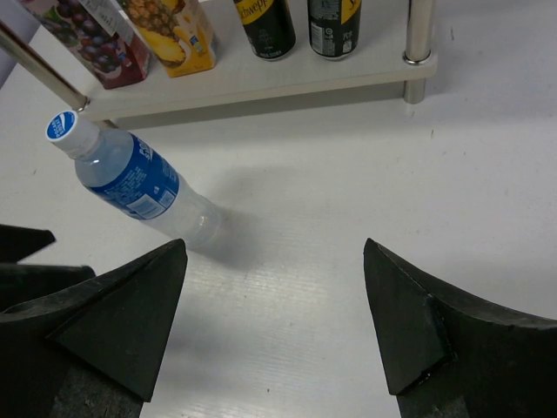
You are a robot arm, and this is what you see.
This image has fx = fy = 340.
Is the gripper's aim off the dark can seen at column 265, row 17 by no more than 0.6 inches?
no
How far ahead, along the approach direction, is the bottle seen at column 118, row 167 from the gripper fingers?
around 4.8 inches
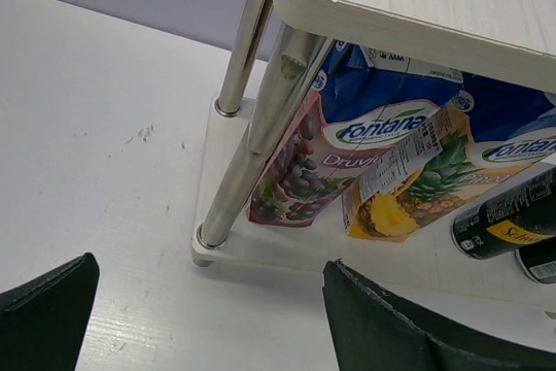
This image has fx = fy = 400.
How far ahead, along the approach direction, is the dark can seen at column 518, row 217 from the gripper fingers?
around 6.3 inches
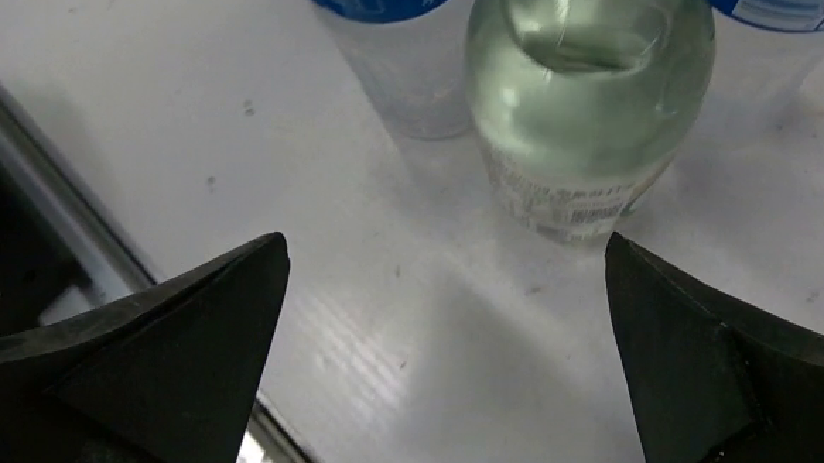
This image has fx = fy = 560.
How far ahead, along the approach direction, is the bottle seen at column 588, row 44 from the gripper fingers?
around 0.6 inches
